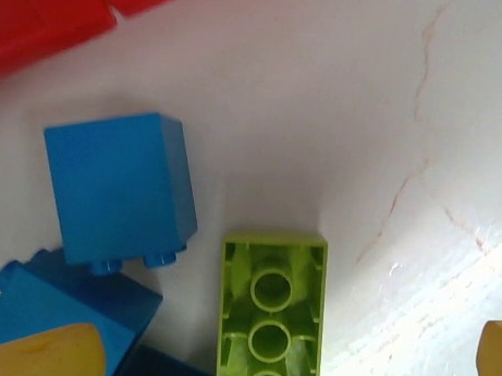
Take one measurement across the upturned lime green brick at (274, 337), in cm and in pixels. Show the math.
Real span: about 3.1 cm
Endpoints: (218, 335), (321, 339)
Span in pixels = sqrt((321 - 218)^2 + (339 - 335)^2) = 103 px
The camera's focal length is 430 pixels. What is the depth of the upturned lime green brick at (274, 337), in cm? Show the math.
Distance = focal length * real span / span in pixels = 430 * 3.1 / 103 = 12.9 cm
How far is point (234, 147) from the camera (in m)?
0.147
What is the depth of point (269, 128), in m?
0.147
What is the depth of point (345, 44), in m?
0.146
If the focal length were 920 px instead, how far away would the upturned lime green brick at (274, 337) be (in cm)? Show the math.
Distance = focal length * real span / span in pixels = 920 * 3.1 / 103 = 27.7 cm
